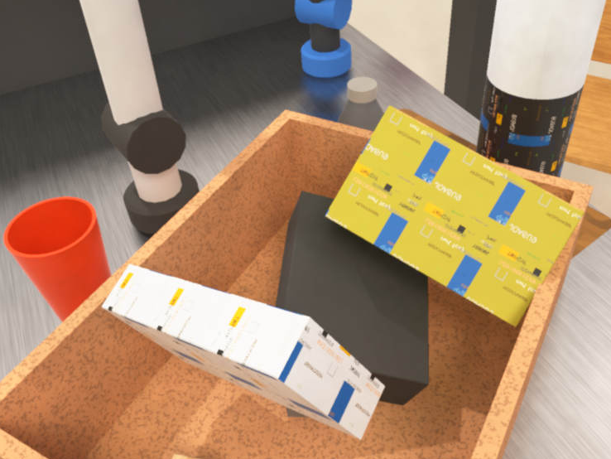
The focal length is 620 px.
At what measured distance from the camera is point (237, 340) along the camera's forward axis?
0.340 m

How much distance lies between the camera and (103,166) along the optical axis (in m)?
0.790

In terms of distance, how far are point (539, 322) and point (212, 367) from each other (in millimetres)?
222

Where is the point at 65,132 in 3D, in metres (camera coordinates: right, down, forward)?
(-0.332, -0.135, 0.856)

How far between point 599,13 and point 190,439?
0.484m

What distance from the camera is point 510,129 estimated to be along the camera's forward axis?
57.9cm

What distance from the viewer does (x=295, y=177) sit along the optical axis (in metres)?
0.668

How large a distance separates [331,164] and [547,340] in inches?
10.38

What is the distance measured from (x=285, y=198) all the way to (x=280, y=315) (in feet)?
1.109

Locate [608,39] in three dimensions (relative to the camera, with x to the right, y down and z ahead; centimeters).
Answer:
(84.3, -52.9, 170.6)

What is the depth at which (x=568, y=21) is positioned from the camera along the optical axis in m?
0.499

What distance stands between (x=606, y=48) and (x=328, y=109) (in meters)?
1.241

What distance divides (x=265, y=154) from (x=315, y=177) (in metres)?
0.077

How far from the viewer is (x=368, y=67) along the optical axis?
3.057 feet

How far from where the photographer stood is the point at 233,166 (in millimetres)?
566

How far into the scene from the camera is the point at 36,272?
1.708 feet

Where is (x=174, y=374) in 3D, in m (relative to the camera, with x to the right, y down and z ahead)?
(-0.115, 0.127, 0.542)

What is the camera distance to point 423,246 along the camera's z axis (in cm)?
44.7
